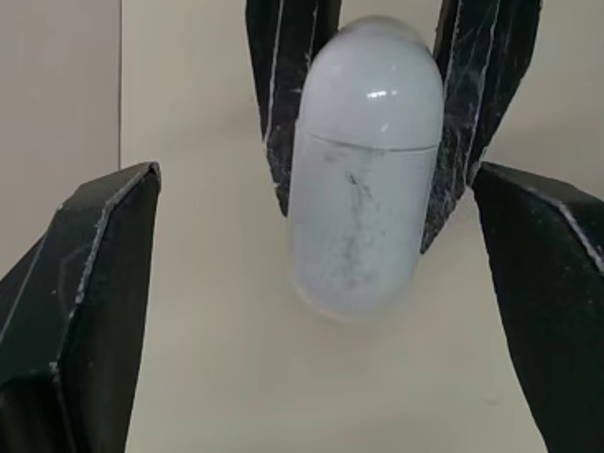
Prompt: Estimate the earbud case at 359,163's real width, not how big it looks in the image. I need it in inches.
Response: 0.9 inches

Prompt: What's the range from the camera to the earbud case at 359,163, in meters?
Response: 0.095 meters

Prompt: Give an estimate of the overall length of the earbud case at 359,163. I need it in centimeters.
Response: 4.9 centimeters

